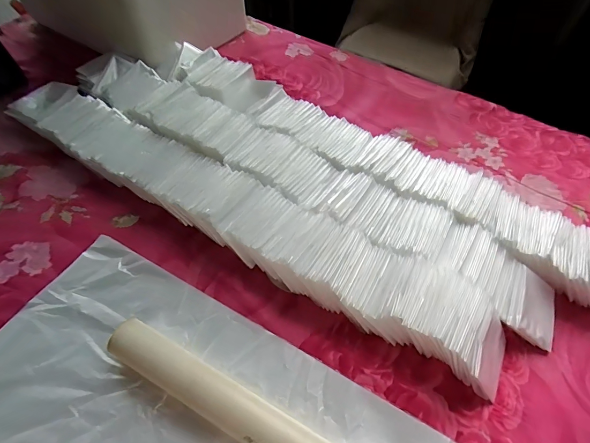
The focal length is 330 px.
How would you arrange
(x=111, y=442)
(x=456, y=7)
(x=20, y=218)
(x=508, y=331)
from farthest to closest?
(x=456, y=7), (x=20, y=218), (x=508, y=331), (x=111, y=442)

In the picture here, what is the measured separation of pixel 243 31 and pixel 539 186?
0.66 m

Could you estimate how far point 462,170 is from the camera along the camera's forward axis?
1.525ft

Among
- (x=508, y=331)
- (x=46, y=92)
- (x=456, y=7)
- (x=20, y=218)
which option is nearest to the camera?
(x=508, y=331)

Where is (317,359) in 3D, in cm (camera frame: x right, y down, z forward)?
(2.6, 15.2, 36.8)

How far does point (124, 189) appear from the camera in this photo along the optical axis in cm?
49.9

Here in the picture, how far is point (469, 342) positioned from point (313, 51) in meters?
0.64

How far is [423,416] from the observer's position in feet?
1.11

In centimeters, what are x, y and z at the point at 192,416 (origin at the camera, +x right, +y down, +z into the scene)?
(-10.0, 19.4, 34.1)

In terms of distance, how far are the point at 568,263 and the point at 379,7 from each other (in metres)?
1.13

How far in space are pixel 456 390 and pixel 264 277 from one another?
0.26m

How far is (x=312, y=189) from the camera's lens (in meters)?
0.46

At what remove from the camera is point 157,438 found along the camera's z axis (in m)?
0.33

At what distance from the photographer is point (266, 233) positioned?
0.41 m

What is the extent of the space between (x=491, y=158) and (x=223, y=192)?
1.460 ft

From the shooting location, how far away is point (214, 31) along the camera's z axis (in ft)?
2.17

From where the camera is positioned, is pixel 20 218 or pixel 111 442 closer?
pixel 111 442

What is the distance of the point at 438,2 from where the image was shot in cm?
105.1

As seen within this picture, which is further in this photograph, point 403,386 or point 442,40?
point 442,40

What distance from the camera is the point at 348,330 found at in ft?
1.28

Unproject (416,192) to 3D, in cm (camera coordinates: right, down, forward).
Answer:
(16.8, -4.0, 44.5)

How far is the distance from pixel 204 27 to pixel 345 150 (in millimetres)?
380

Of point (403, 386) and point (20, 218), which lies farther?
point (20, 218)
